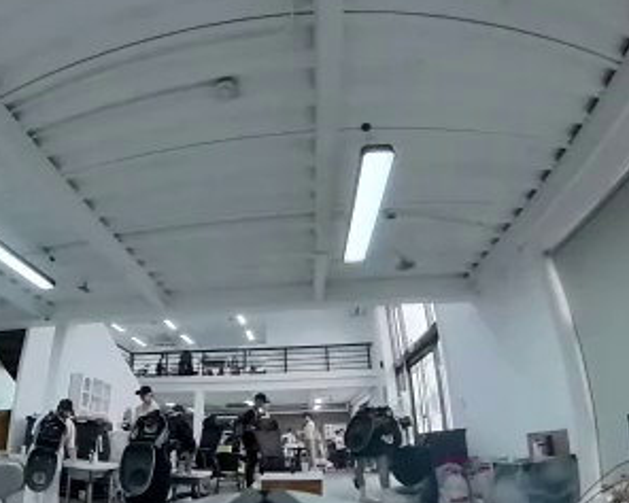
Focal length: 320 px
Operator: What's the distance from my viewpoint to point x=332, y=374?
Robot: From the viewpoint of this photo, point x=332, y=374 is 5.57 m away.
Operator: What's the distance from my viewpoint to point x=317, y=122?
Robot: From the viewpoint of this photo, point x=317, y=122 is 1.93 m away.
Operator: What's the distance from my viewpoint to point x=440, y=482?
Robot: From the viewpoint of this photo, point x=440, y=482 is 2.72 m away.
